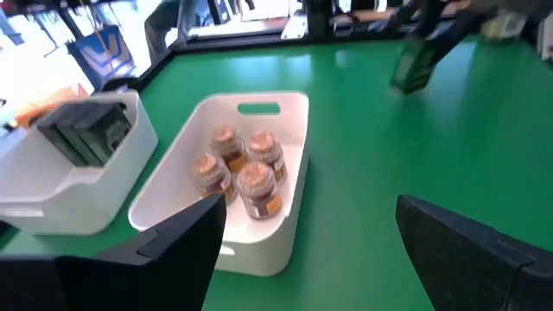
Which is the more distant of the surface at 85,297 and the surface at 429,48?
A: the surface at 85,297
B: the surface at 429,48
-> B
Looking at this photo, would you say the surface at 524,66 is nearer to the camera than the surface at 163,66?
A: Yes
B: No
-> A
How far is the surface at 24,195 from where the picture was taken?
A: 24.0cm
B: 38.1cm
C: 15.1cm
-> B
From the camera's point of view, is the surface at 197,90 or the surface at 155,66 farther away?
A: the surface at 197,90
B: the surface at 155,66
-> B
